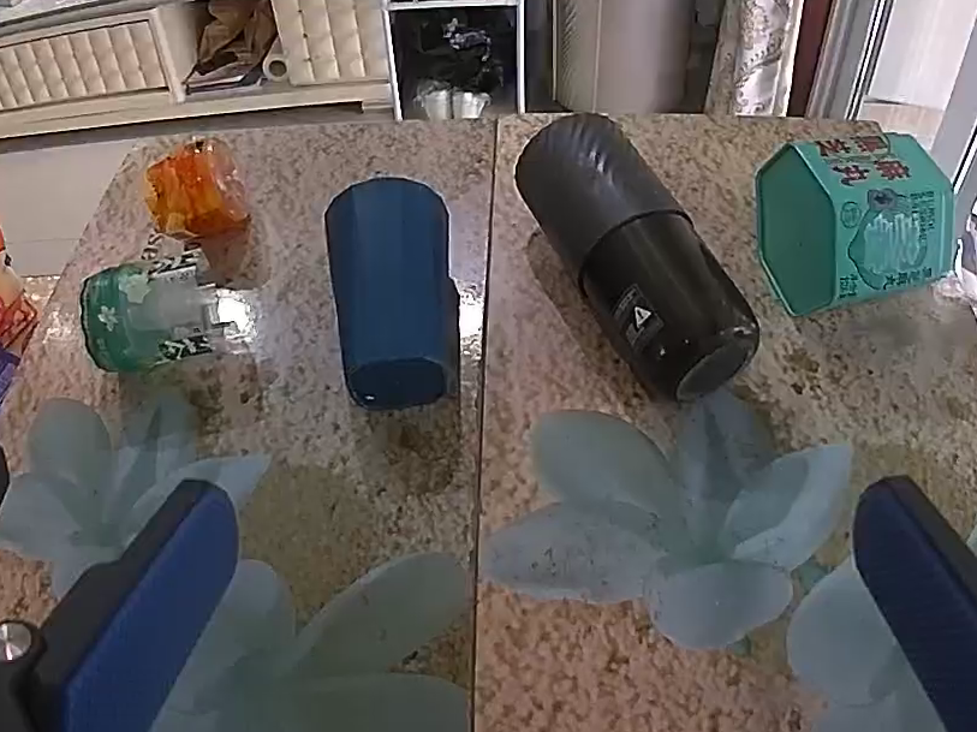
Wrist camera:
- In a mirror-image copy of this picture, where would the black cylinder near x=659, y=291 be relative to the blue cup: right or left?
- left
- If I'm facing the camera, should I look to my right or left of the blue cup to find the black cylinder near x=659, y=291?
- left
